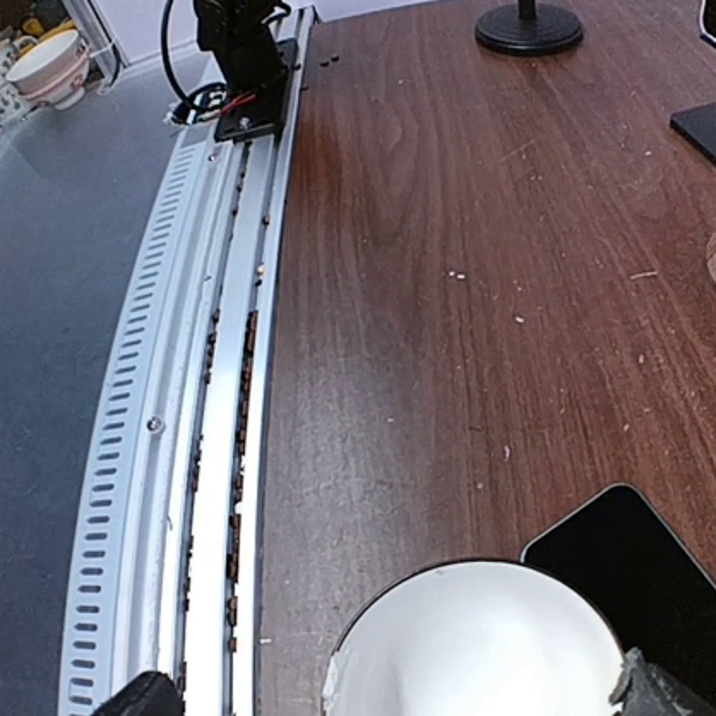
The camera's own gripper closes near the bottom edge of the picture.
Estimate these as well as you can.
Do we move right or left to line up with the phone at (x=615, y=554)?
right
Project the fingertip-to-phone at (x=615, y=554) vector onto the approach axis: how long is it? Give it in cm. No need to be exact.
14 centimeters
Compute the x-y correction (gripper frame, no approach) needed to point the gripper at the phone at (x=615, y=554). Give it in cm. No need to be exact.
10 centimeters to the right; 8 centimeters down
